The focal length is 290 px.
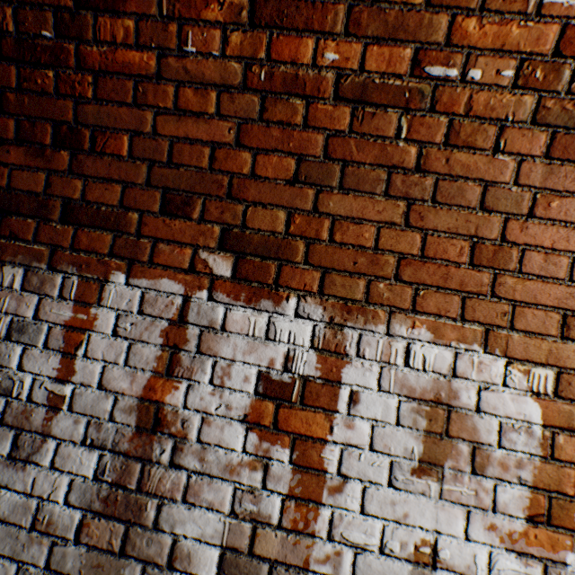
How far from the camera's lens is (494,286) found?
3.13 ft

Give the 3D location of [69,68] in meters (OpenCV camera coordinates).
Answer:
(-0.80, -0.80, 1.05)

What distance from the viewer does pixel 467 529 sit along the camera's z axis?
0.87 meters

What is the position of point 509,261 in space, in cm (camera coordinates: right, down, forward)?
(73, -8, 95)

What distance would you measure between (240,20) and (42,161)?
35.0 inches

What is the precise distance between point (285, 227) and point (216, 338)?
0.46 m

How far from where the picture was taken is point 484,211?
3.14ft

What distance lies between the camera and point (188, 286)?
1029 mm

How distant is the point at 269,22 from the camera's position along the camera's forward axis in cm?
94

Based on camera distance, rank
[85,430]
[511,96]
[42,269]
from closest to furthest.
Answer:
1. [511,96]
2. [85,430]
3. [42,269]

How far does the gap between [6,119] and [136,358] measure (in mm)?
1055

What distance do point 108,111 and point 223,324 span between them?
892 millimetres

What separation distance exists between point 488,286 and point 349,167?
61 centimetres

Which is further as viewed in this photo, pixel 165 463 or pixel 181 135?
pixel 181 135

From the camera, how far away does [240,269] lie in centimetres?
102

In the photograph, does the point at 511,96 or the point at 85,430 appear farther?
the point at 85,430

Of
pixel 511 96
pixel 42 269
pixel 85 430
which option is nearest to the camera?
pixel 511 96

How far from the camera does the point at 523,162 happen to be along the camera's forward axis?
93 centimetres

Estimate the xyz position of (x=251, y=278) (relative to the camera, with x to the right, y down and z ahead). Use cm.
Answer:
(-13, -3, 102)

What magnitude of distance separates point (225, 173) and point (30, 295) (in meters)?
0.85

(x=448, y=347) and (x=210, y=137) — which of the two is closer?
(x=448, y=347)

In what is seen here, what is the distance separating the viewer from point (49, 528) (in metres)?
0.93

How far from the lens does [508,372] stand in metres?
0.92
